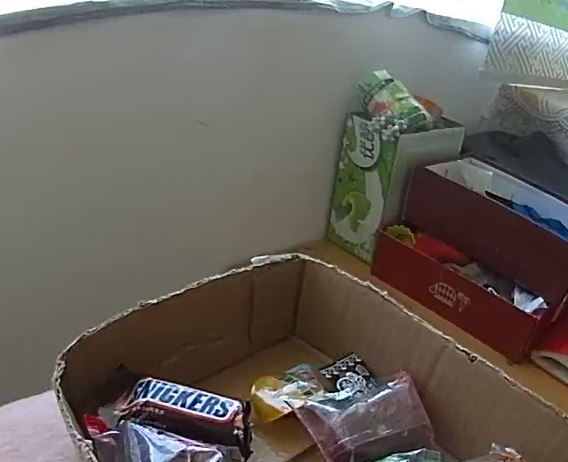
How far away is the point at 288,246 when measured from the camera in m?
0.968

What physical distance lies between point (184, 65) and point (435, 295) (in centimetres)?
50.6

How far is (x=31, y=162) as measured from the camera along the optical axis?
612 mm

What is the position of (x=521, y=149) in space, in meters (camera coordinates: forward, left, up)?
(1.066, -0.490, 0.191)

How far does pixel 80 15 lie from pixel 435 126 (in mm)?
608

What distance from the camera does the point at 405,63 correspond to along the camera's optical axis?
3.078ft

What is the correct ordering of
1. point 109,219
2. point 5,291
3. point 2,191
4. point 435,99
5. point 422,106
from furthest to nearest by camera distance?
point 435,99
point 422,106
point 109,219
point 5,291
point 2,191

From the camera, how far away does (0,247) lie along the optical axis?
62.2cm

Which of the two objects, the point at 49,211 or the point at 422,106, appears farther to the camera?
the point at 422,106

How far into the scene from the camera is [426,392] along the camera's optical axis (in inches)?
10.95

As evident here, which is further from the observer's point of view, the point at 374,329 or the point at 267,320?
the point at 267,320

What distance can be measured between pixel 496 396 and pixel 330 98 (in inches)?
27.49

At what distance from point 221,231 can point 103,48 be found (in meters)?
0.353

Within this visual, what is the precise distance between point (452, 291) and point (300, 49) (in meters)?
0.434

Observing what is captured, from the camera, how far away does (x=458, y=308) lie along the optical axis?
0.797m

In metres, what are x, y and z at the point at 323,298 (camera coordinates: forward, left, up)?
(0.324, -0.024, -0.040)

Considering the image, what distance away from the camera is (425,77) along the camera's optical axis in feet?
3.229

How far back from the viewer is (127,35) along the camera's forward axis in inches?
24.76

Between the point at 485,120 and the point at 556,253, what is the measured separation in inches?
20.53

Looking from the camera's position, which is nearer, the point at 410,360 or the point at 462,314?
the point at 410,360

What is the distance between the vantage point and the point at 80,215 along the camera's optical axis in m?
0.686

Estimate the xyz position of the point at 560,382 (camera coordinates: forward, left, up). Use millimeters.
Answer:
(711, -413, -210)

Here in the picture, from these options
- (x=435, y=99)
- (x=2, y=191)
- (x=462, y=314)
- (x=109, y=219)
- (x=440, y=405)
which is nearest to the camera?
(x=440, y=405)
